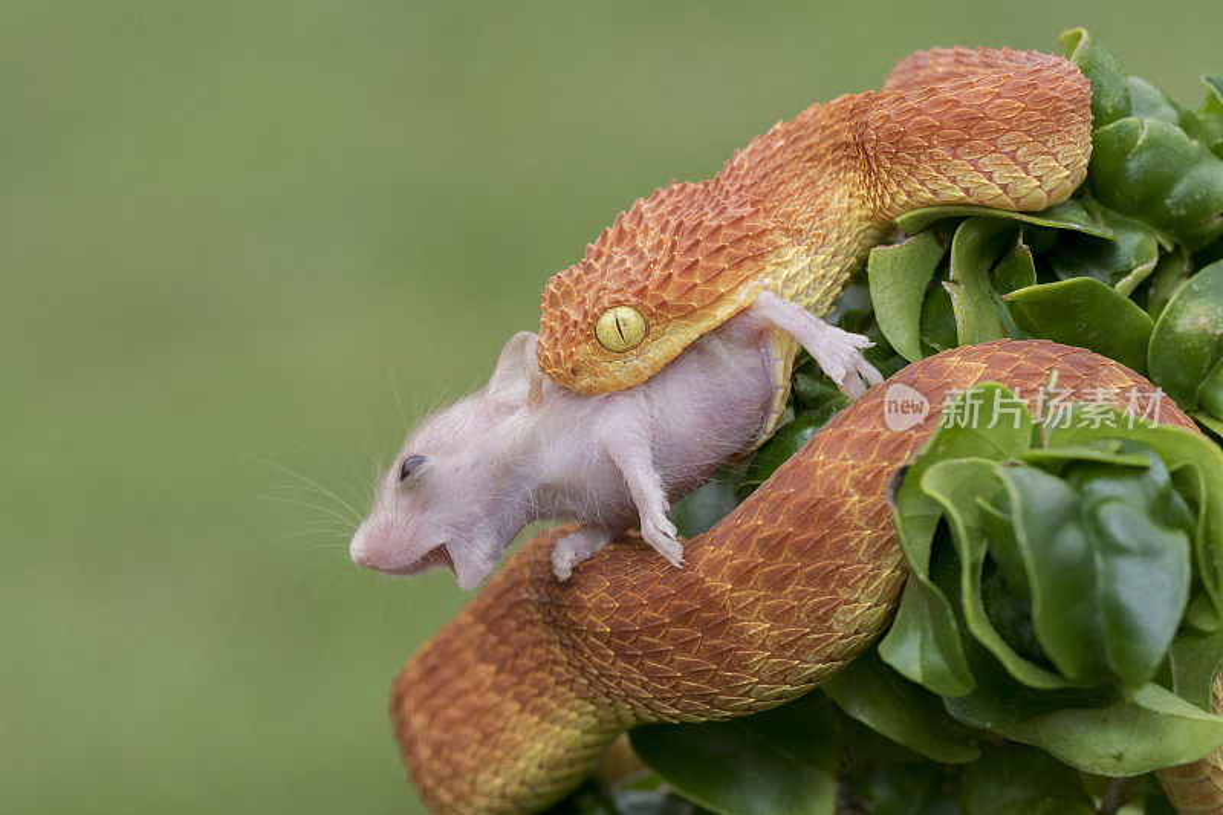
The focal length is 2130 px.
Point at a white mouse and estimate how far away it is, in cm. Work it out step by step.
Pixel: (584, 448)
Opposite edges: (350, 545), (864, 338)
Span in the image = sqrt((864 - 350)^2 + (545 - 338)^2) = 554 px
True span ≈ 5.6 cm
Depth = focal length * true span / span in the image = 2130 * 5.6 / 554 = 21.5 cm
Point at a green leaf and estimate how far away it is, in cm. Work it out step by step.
Pixel: (919, 523)
Opposite edges: (913, 679), (977, 386)
Span in the image = sqrt((977 - 913)^2 + (679 - 386)^2) = 300 px
True span ≈ 2.7 cm
Depth = focal length * true span / span in the image = 2130 * 2.7 / 300 = 19.2 cm
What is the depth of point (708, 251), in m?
0.21
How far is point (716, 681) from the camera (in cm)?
21.0
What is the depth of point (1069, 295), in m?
0.22
